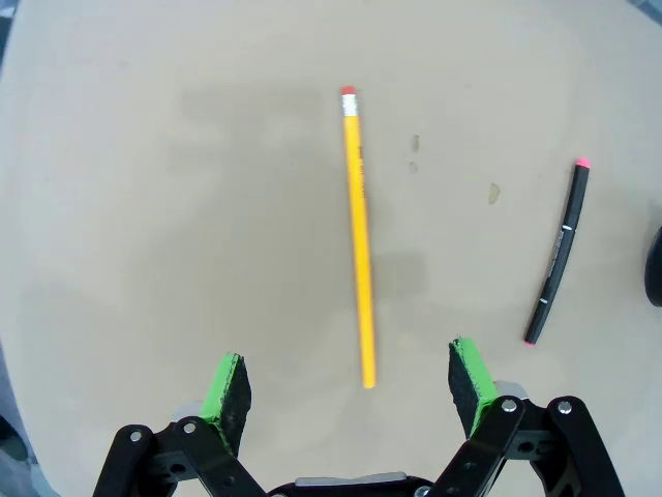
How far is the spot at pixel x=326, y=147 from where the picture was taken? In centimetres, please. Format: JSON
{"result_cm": 21.0}
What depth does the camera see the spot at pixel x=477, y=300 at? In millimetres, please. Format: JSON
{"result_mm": 233}
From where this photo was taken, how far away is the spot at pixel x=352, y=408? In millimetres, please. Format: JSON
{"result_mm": 250}
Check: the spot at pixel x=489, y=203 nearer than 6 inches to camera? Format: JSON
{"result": false}
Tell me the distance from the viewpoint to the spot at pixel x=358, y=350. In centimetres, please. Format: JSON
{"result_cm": 23.9}
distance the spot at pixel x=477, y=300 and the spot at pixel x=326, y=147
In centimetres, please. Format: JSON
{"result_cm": 13.7}
